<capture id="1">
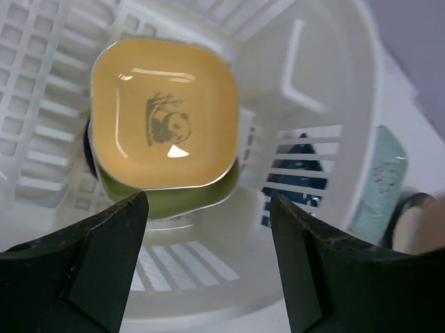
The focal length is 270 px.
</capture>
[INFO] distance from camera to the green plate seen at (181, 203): 27.4 cm
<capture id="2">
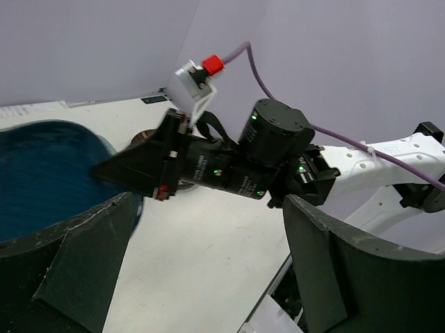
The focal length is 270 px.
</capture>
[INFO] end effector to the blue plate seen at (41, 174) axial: 9.2 cm
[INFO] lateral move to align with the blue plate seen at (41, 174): 17.8 cm left
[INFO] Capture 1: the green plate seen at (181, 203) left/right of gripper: Left
